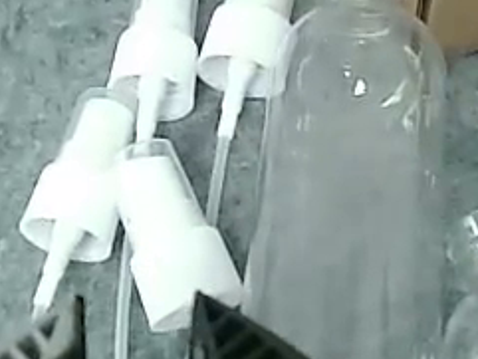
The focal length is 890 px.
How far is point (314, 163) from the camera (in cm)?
21.8
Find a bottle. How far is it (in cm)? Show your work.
Position in the image: (340, 268)
Edge pixels: (260, 175), (436, 185)
Apparent span = sqrt((436 - 260)^2 + (185 - 175)^2) = 176 px
True span ≈ 4.2 cm
Depth = focal length * true span / apparent span = 890 * 4.2 / 176 = 21.2 cm
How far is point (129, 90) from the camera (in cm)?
23.8
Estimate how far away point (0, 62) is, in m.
0.26
